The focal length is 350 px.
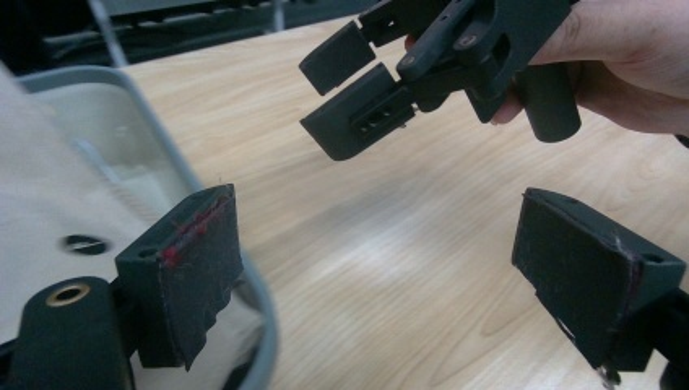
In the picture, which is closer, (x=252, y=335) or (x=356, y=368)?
(x=252, y=335)

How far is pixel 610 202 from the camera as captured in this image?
0.323 metres

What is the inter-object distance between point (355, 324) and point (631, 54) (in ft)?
0.646

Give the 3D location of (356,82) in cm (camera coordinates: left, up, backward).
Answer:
(-0.5, 4.3, -13.3)

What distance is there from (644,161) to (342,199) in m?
0.326

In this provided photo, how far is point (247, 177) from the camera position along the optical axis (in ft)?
1.031

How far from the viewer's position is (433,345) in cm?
22.2

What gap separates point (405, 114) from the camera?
134 mm

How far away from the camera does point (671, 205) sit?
0.325 metres

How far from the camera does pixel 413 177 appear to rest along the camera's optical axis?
0.329 m

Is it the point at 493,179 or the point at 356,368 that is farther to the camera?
the point at 493,179

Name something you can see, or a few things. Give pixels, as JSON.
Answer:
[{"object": "bin", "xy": [166, 158]}]

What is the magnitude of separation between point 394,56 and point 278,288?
381mm

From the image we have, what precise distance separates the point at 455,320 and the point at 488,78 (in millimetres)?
174

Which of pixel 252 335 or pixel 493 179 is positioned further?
pixel 493 179

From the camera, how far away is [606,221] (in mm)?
77

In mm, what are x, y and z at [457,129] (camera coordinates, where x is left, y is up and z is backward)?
(-124, 73, -386)

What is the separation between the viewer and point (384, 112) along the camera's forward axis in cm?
13.4
